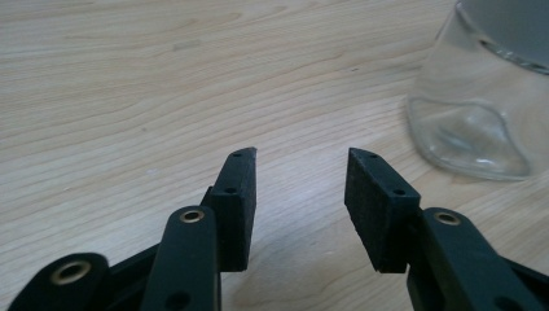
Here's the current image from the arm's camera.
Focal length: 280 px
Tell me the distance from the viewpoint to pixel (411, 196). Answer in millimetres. Roughly 73 mm.
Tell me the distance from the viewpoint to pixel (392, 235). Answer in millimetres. Roughly 75 mm.
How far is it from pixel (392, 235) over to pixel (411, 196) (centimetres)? It's about 1.2 cm.
